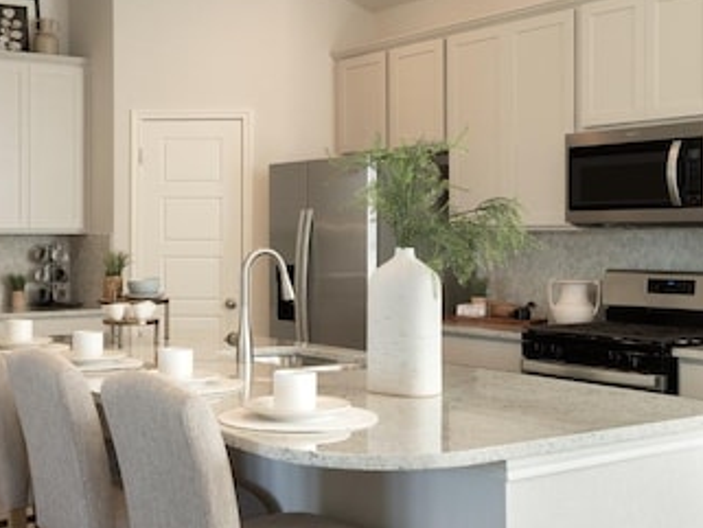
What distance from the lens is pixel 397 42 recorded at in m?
5.89

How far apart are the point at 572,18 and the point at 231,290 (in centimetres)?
233

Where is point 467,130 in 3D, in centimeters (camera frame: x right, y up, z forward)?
(54, 62, 521)

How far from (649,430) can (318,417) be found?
27.3 inches

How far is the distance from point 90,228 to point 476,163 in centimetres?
229

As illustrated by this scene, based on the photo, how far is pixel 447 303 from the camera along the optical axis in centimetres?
585

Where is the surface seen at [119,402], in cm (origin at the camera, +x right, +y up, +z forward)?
(-48, -29, 225)

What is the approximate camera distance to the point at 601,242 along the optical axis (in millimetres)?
5342

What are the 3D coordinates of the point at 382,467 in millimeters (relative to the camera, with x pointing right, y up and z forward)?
(54, -371, 1999)

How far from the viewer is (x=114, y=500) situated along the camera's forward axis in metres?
2.81

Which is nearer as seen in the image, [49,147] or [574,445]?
[574,445]

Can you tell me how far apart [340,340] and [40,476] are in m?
2.83

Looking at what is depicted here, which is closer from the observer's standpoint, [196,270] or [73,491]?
[73,491]

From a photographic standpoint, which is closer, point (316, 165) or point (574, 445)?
point (574, 445)

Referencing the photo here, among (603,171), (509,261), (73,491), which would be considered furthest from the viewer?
(509,261)

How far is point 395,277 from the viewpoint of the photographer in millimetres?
2730

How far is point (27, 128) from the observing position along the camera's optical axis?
6108 mm

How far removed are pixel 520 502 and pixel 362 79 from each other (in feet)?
13.9

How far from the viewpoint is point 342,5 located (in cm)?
651

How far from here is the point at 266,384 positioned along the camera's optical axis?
116 inches

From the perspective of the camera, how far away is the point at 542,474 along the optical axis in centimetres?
225

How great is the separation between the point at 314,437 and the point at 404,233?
2.56ft

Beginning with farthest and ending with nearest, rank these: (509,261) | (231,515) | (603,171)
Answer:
(509,261) → (603,171) → (231,515)
